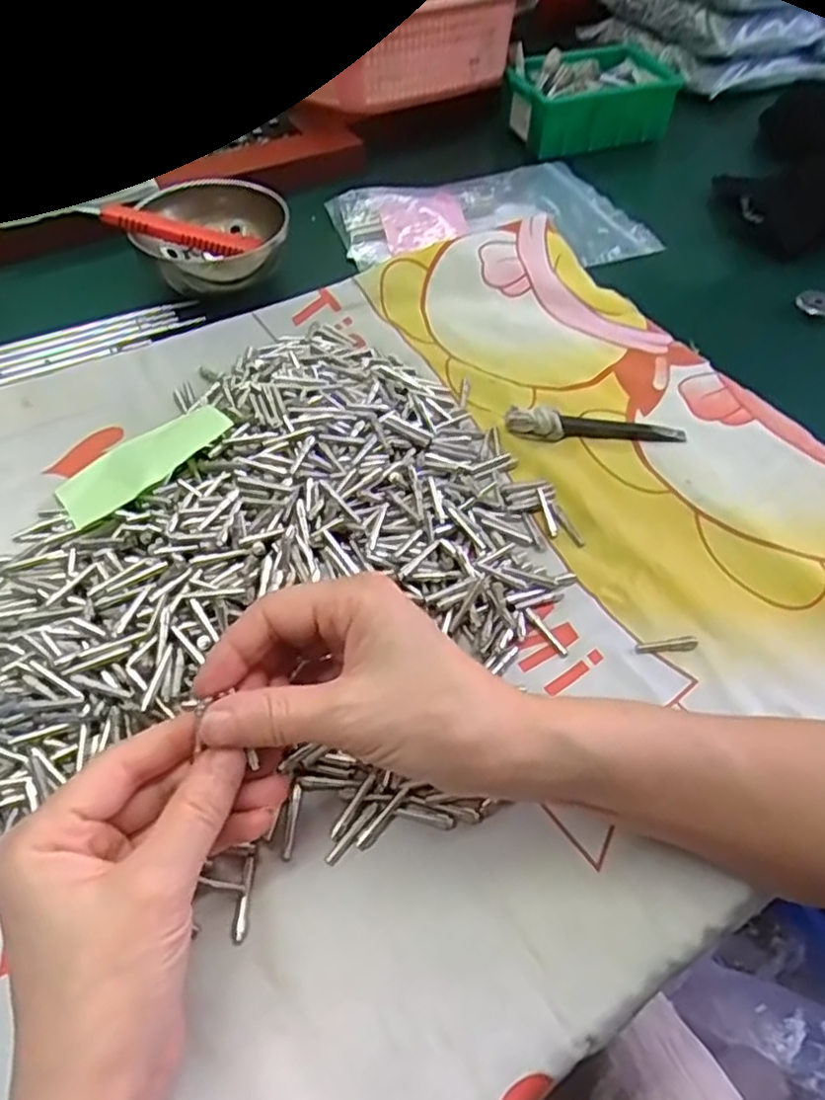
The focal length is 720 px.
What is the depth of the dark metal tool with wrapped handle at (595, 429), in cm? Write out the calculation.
Edge pixels: (506, 429), (681, 430)
Physical size: about 10.6 cm
Size in pixels = sqrt((681 - 506)^2 + (430 - 429)^2) = 175 px
Distance from the camera = focal length * physical size / size in pixels = 720 * 10.6 / 175 = 43.6 cm
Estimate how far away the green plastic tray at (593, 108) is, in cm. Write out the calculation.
Edge pixels: (507, 112), (681, 85)
Physical size: about 16.6 cm
Size in pixels = sqrt((681 - 507)^2 + (112 - 85)^2) = 176 px
Distance from the camera = focal length * physical size / size in pixels = 720 * 16.6 / 176 = 67.9 cm
